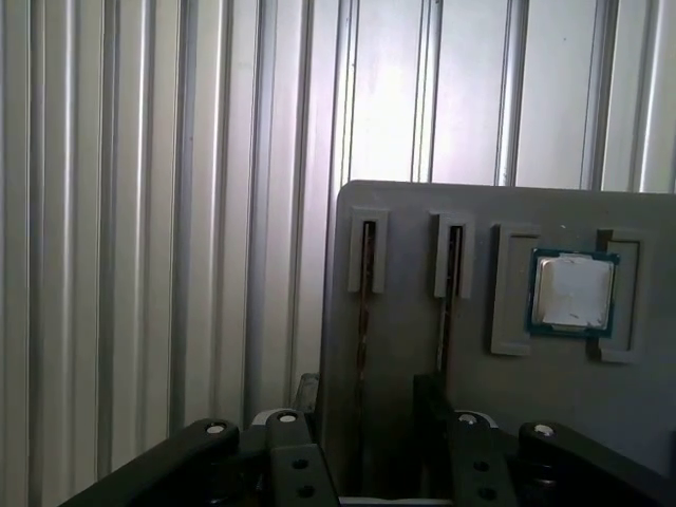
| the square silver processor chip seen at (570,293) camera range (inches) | 7.0 |
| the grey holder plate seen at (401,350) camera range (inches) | 7.7 |
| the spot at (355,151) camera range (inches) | 7.9 |
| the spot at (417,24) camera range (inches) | 7.7 |
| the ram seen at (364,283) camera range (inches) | 7.6 |
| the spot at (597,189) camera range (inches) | 7.5 |
